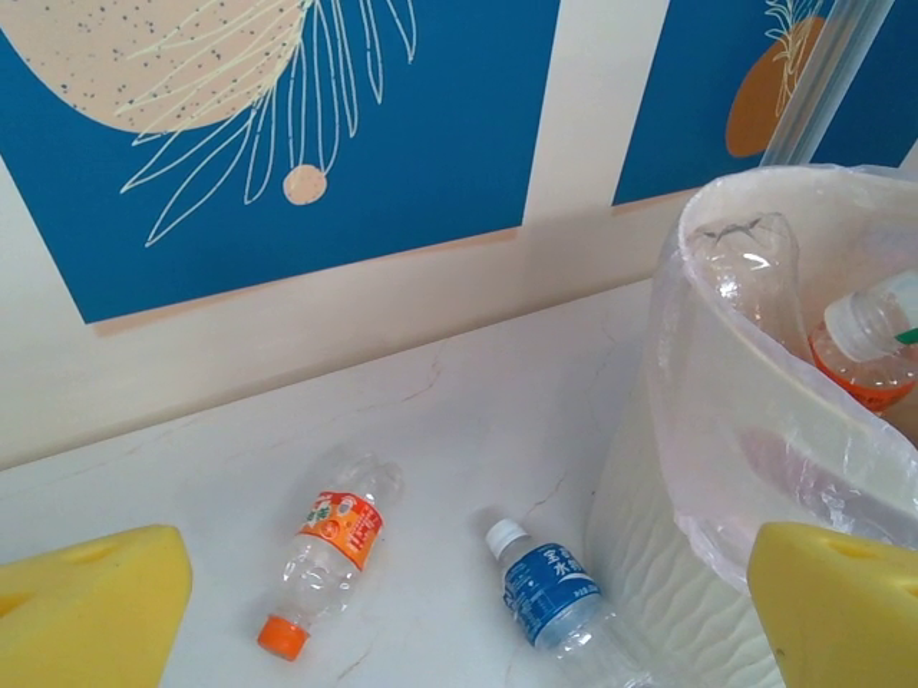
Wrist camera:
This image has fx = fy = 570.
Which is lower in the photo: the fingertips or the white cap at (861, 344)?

the fingertips

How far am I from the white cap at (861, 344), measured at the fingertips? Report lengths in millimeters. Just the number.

361

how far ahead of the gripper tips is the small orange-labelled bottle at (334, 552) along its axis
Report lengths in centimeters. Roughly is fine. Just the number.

23

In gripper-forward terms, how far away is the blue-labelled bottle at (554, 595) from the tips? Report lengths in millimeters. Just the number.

203

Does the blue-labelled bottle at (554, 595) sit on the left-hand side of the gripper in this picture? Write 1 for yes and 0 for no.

0

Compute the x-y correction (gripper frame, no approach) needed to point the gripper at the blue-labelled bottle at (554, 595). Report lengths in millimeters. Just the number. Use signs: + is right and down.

(62, 251)

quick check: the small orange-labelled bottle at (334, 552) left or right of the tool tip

left

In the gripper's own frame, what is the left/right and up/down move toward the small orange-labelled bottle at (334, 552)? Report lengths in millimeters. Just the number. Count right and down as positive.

(-93, 239)

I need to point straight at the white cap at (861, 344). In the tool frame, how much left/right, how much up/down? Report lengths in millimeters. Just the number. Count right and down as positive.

(249, 81)

